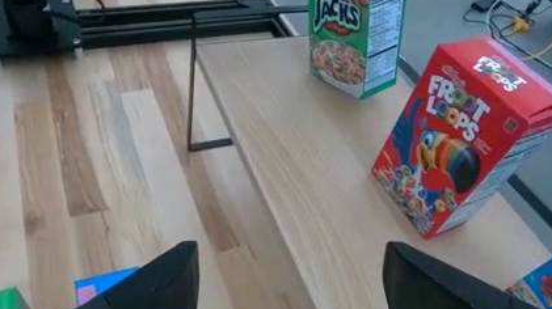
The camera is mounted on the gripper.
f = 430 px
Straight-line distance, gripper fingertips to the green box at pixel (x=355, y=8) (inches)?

around 11.2 inches

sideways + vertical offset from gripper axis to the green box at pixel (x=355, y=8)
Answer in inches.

right 2.7 inches and up 2.8 inches

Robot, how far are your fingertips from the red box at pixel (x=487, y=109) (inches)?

around 7.2 inches

